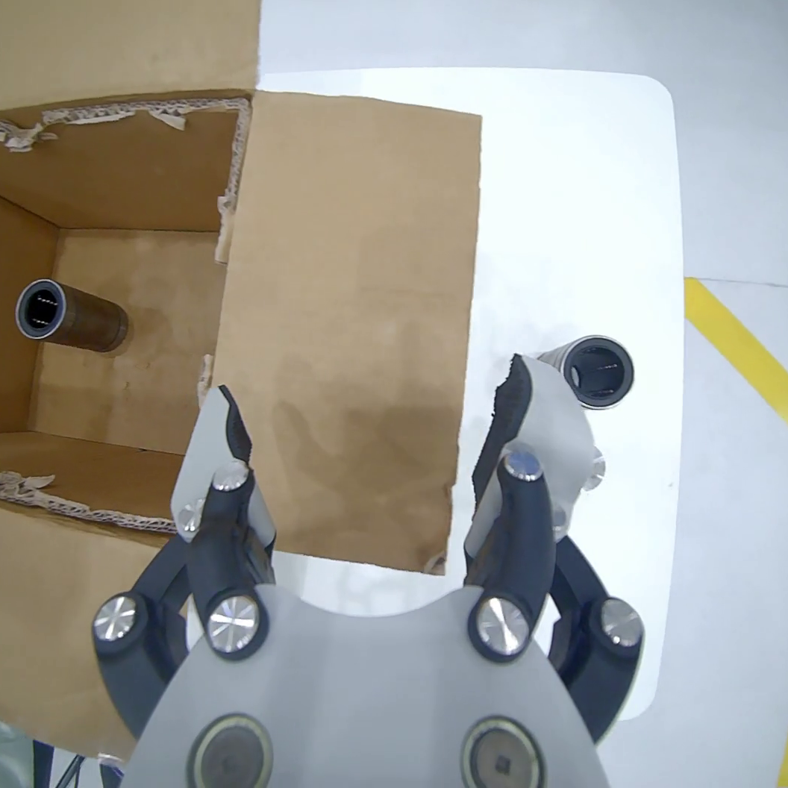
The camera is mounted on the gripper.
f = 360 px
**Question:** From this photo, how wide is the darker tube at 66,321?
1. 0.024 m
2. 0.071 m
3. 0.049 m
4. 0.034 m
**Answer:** 3

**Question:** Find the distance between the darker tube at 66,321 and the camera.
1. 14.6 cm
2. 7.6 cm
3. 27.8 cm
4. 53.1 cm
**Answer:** 3

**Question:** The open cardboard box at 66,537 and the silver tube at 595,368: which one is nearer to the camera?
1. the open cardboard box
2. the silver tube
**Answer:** 1

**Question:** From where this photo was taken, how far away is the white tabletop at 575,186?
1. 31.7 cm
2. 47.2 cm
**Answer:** 1

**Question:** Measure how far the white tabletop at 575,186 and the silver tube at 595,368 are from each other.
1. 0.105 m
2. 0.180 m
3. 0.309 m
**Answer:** 2

